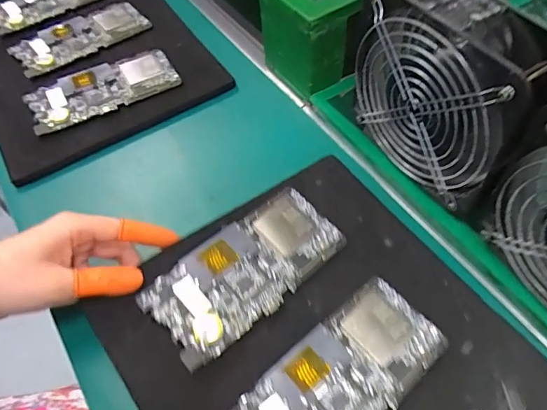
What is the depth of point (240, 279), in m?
0.337
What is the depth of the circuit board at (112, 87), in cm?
48.8
